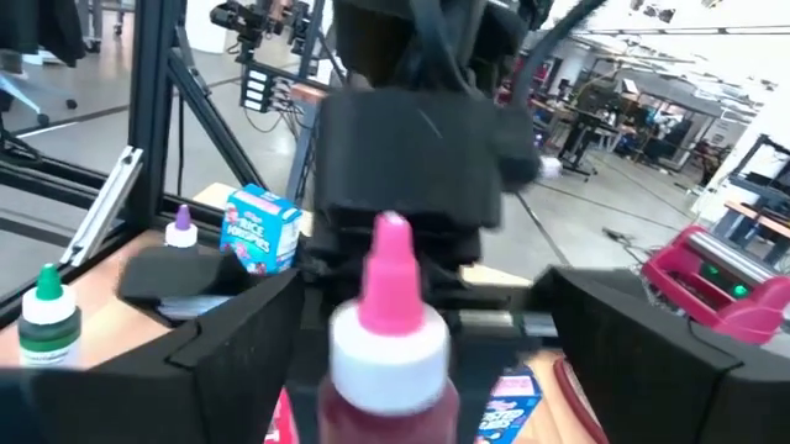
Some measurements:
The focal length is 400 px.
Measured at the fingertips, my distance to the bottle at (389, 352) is 2.7 cm.
